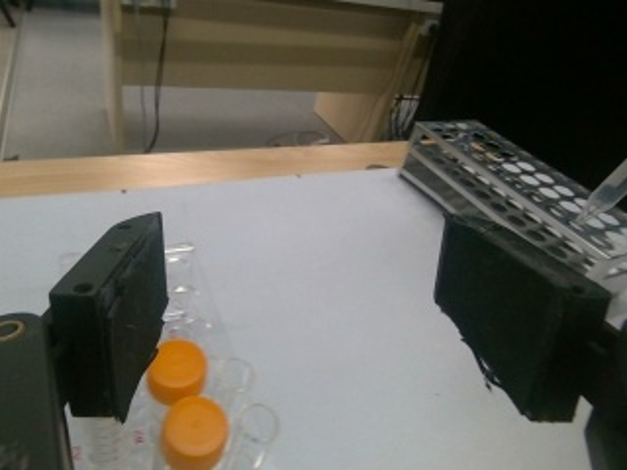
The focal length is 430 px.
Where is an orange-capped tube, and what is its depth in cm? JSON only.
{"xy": [196, 427], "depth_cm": 13.1}
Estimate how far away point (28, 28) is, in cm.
279.0
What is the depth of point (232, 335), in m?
0.309
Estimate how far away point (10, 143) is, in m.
1.688
